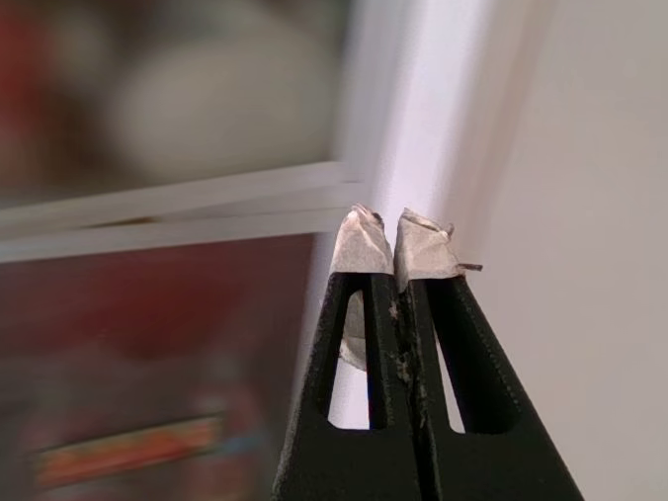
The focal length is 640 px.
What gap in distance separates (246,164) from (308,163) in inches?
3.31

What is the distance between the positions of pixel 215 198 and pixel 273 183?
0.079m

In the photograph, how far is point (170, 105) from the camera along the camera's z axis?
0.747m

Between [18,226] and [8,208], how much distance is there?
2.3 centimetres

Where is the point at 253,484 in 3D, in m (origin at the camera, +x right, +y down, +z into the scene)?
(-0.144, 0.418, 1.130)

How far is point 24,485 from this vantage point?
917 millimetres

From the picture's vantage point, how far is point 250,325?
0.921 m

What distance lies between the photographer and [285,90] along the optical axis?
786 millimetres

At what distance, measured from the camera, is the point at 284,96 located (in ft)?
2.589

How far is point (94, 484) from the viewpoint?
972 mm

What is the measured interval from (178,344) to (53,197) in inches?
10.69

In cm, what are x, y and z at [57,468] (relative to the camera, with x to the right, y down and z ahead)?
(-40.5, 32.0, 92.4)

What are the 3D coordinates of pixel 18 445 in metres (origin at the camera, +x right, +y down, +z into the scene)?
(-0.438, 0.270, 0.874)

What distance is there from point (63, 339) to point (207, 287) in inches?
7.56

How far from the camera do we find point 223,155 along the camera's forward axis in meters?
0.797

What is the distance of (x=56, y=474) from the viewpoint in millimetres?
931

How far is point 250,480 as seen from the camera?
1.122 meters

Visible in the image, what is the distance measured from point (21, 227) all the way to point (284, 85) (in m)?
0.347
